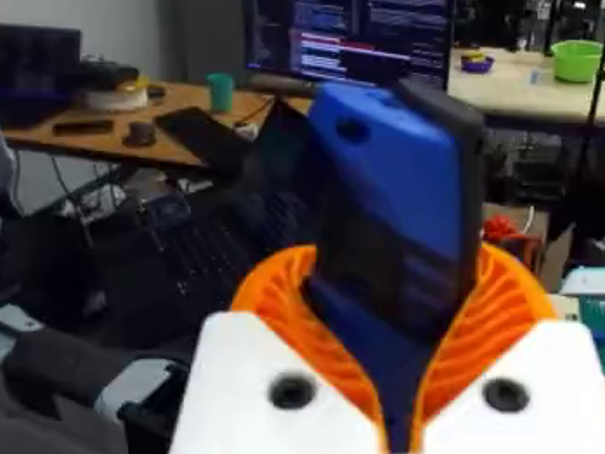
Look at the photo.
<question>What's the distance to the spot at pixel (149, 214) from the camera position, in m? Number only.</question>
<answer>1.143</answer>
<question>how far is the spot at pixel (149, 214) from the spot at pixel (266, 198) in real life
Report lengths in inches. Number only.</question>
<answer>9.6</answer>
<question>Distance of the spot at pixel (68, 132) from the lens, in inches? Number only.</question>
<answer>70.1</answer>
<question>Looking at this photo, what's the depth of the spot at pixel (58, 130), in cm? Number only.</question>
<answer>180.1</answer>
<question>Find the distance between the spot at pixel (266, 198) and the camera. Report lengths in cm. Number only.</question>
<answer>101.4</answer>
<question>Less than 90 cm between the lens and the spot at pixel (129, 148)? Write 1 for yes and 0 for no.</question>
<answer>0</answer>
